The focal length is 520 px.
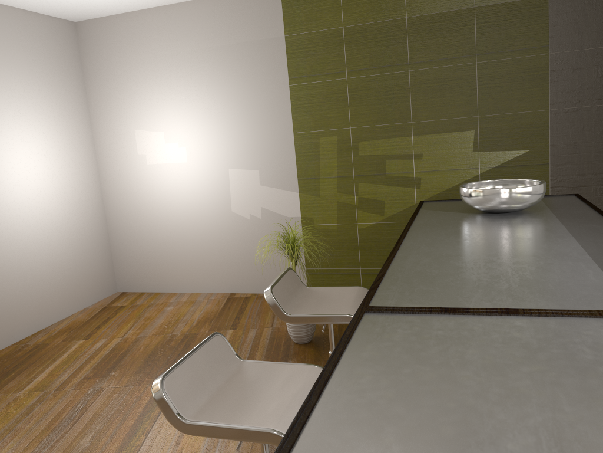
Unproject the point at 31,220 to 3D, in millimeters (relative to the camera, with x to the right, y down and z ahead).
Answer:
(-2341, -49, 4528)

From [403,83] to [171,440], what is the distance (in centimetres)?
317

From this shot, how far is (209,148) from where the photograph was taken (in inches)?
195

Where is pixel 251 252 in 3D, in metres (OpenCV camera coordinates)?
(-0.48, 0.25, 5.02)

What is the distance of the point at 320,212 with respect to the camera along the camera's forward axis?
4.73 metres

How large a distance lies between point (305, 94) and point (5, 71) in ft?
8.20

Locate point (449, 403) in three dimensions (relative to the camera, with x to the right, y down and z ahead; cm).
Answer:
(19, 23, 69)

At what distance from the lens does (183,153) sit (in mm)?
5036

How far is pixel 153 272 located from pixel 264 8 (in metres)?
2.80

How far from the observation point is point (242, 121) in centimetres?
479

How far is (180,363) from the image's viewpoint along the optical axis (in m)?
1.57

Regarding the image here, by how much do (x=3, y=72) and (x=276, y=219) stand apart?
259cm

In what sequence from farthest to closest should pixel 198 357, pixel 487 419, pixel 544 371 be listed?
pixel 198 357, pixel 544 371, pixel 487 419

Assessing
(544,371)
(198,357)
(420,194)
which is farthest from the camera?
(420,194)

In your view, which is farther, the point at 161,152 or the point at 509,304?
the point at 161,152

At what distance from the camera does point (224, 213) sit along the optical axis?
5030mm

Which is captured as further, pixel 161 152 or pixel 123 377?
pixel 161 152

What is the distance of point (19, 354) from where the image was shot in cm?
406

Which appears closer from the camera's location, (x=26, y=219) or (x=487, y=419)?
(x=487, y=419)

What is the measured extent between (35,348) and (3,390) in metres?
0.73

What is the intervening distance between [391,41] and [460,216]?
2.71m

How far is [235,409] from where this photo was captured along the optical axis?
4.89 ft

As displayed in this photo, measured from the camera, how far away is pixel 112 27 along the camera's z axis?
500 centimetres
